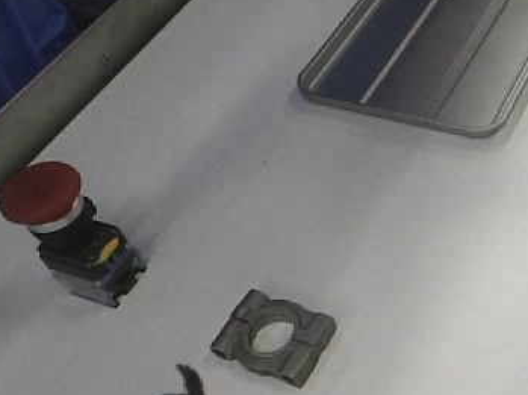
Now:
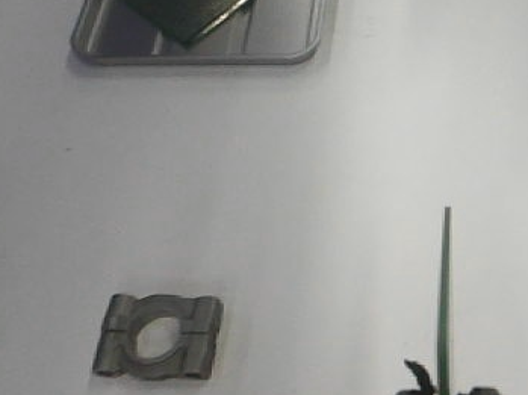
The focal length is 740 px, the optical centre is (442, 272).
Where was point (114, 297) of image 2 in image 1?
[250, 291]
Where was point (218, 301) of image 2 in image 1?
[332, 322]
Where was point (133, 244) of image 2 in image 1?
[285, 253]
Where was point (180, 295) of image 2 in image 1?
[303, 307]
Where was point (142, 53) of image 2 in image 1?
[352, 100]
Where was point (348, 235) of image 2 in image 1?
[468, 298]
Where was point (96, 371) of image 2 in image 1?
[213, 348]
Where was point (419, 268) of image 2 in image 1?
[523, 348]
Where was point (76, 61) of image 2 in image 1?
[297, 94]
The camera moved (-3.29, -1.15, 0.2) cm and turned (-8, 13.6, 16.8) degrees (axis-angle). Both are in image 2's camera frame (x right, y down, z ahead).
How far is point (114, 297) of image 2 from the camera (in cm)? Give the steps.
Same point in image 1: (250, 291)
Lens distortion: small
Corrected for the turn = (250, 291) rotated by (8, -13.6, -16.8) degrees = (48, 273)
Shift in x = 48 - 114 = -66 px
Pixels from centre = 48 - 442 = -394 px
Depth = (focal length · move right - pixels from centre · move ahead) / shift = (740 · (-3.29) - (-394) · 0.2) / (-66) = (-2434.6 - (-78.8)) / (-66) = -2355.8 / (-66) = 35.7 cm
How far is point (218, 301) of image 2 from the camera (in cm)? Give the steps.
Same point in image 1: (332, 322)
Lens distortion: small
Corrected for the turn = (332, 322) rotated by (8, -13.6, -16.8) degrees = (151, 278)
Shift in x = 151 - 218 = -67 px
Pixels from centre = 151 - 442 = -291 px
Depth = (focal length · move right - pixels from centre · move ahead) / shift = (740 · (-3.29) - (-291) · 0.2) / (-67) = (-2434.6 - (-58.2)) / (-67) = -2376.4 / (-67) = 35.5 cm
